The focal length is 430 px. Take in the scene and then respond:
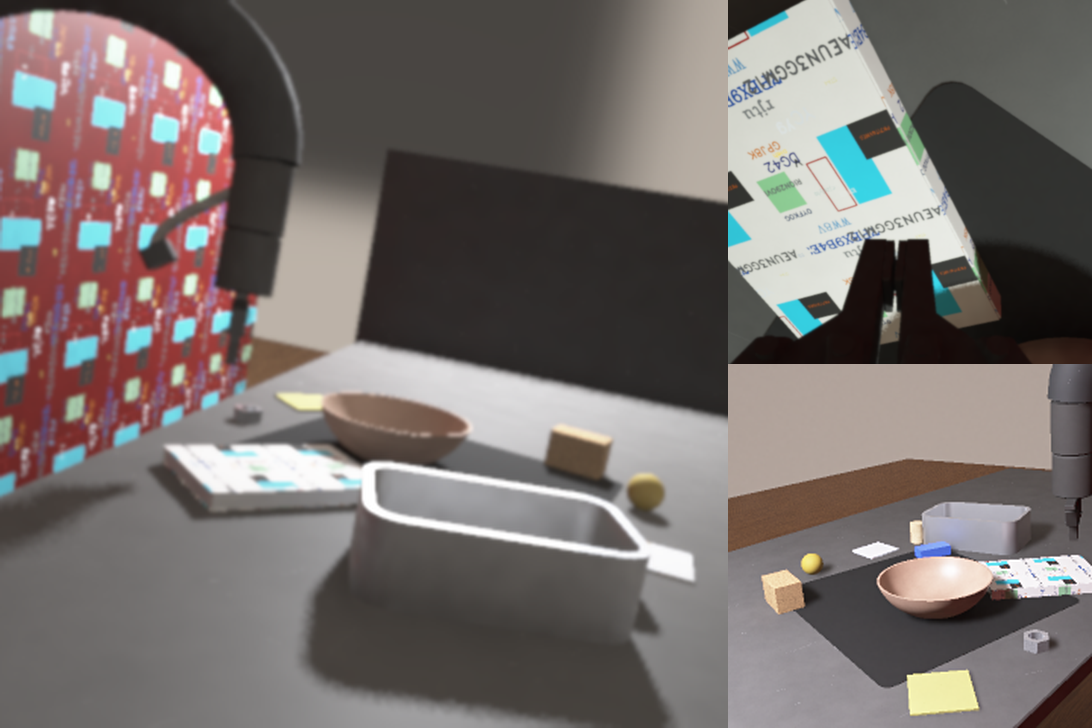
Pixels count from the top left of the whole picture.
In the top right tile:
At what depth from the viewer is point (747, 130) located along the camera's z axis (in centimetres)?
20.7

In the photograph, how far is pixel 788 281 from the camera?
0.259 m

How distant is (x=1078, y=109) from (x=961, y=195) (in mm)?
73

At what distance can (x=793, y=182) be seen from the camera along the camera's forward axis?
8.61 inches

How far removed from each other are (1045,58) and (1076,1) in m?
0.025

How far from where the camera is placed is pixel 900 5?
183 mm

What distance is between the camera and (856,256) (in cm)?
24.0

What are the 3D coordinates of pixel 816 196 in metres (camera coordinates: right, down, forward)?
(-0.047, 0.007, 0.221)

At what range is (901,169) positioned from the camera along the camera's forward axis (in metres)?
0.204

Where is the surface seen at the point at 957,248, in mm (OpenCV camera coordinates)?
(25, 35, 225)

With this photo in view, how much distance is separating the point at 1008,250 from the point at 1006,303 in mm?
44

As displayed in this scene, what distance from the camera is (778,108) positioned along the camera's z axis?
0.198m

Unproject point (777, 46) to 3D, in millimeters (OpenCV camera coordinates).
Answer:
(-54, -56, 182)

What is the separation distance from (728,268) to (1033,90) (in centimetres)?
22.1

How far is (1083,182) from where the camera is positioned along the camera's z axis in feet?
0.694

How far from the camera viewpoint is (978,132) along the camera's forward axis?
20.7 centimetres
